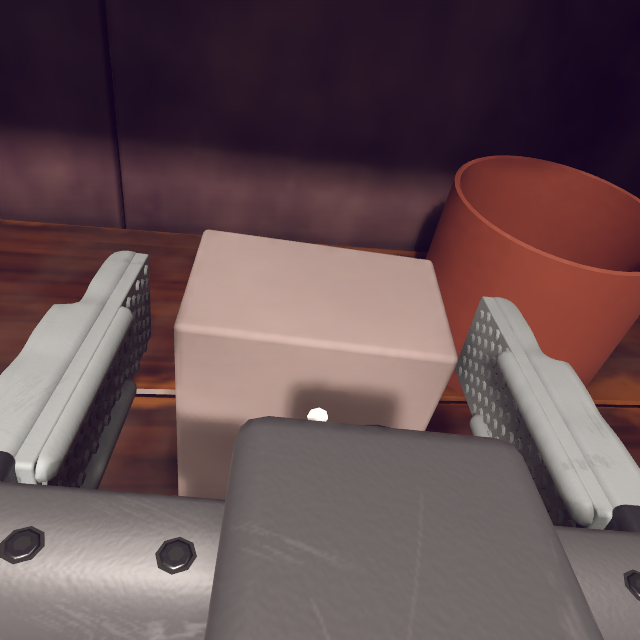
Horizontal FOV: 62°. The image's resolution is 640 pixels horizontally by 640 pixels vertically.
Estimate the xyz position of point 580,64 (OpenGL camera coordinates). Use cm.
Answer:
(17.0, 16.7, -34.6)

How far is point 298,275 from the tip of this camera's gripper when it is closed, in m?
0.016

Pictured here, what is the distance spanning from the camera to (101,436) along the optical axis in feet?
0.389

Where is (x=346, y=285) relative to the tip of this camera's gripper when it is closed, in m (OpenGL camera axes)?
(0.010, 0.009, -0.008)

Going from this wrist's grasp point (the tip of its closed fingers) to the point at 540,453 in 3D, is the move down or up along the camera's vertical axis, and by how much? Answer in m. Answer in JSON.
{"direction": "down", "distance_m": 0.029}

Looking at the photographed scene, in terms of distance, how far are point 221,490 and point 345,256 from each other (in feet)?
0.316

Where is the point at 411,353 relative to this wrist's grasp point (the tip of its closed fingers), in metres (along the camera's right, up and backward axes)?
(0.027, -0.011, 0.010)

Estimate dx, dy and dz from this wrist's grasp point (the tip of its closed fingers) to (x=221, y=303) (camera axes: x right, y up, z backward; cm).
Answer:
(-2.6, 0.3, 0.8)

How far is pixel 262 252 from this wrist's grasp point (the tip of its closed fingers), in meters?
0.030

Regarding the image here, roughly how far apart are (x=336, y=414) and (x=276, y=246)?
0.058m

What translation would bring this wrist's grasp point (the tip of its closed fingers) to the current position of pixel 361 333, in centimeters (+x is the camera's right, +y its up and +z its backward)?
(1.4, -0.5, 0.8)

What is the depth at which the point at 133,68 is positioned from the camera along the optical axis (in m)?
0.320

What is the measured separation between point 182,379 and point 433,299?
0.266ft

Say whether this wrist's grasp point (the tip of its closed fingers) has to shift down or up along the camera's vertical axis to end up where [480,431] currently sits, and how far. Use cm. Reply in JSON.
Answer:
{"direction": "down", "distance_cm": 3.1}

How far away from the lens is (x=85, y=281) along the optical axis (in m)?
0.327

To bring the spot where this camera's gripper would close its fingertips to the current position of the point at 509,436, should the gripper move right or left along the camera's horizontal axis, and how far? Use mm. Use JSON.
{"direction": "right", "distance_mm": 47}

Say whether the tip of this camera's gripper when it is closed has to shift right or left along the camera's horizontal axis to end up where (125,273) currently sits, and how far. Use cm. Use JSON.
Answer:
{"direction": "left", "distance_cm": 4.8}

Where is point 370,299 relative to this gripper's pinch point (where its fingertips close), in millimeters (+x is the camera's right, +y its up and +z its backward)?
(17, 5, -5)

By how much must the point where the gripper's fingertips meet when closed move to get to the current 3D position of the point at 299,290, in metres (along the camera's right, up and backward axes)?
(-0.004, 0.008, -0.002)

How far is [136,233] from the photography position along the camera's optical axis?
0.373m
